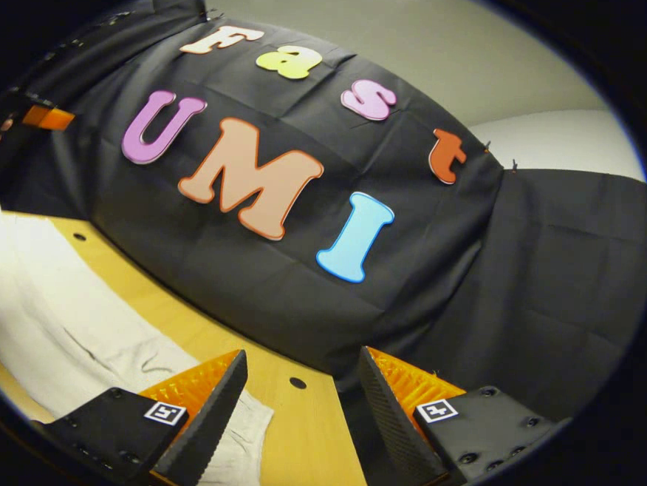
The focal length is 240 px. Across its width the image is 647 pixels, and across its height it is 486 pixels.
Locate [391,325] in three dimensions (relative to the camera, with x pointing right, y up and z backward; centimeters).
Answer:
(25.9, -34.8, -81.4)

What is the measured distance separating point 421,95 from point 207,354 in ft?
4.420

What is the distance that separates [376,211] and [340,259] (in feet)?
0.726

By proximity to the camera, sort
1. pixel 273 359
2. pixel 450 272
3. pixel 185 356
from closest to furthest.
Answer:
pixel 185 356
pixel 273 359
pixel 450 272

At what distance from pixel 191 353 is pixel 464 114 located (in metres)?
3.435

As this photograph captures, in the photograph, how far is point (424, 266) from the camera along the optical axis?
833 mm

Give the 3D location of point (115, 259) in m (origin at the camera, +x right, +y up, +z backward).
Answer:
(-0.710, -0.056, -0.578)

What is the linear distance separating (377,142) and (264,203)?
48.3cm

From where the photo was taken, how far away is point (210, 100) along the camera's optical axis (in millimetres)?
618

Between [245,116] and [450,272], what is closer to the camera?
[245,116]

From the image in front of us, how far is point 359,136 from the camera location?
0.771 m

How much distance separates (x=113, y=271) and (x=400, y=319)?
1015 mm

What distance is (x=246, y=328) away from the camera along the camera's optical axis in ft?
2.378

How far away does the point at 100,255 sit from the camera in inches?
20.34

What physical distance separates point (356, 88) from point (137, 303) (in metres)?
1.103

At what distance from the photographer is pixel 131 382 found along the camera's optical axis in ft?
0.707

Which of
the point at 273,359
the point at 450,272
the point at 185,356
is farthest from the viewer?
the point at 450,272

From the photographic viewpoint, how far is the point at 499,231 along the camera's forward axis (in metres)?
0.894

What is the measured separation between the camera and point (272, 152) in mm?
714

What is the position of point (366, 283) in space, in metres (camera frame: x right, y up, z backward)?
(0.148, -0.154, -0.780)

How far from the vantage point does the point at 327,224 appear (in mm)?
768

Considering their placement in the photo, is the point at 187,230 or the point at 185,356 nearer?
the point at 185,356

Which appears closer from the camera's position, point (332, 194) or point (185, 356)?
point (185, 356)
